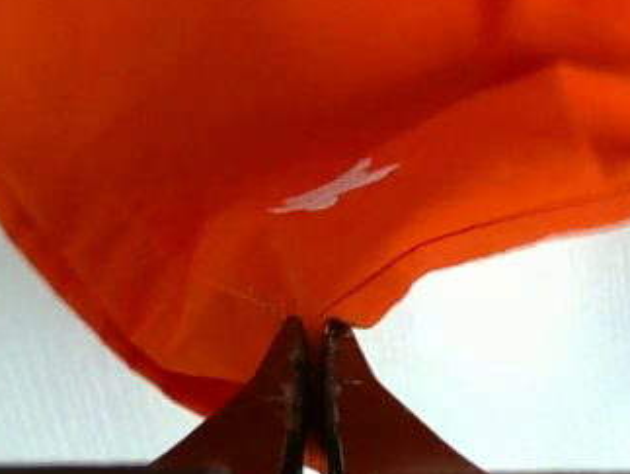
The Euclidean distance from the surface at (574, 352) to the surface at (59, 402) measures seventeen centimetres.
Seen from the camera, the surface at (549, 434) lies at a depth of twenty-seven centimetres.
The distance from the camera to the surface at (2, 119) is twenty centimetres.
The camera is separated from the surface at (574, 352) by twenty-six centimetres.
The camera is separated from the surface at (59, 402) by twenty-four centimetres.
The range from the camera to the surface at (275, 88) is twenty-one centimetres.
